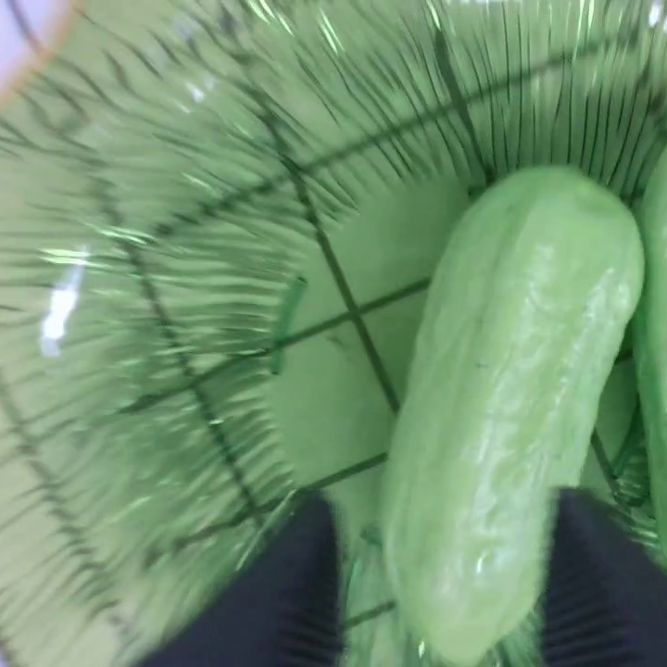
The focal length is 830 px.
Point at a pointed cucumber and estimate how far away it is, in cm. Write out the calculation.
Location: (509, 399)
Edge pixels: (407, 382), (589, 443)
Span in the image = √((589 − 407)² + (443 − 382)²) = 192 px
Real span ≈ 4.4 cm
Distance = focal length × real span ÷ span in the image = 830 × 4.4 ÷ 192 = 19.0 cm
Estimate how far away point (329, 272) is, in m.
0.22
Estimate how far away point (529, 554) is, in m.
0.19
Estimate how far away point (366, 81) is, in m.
0.21
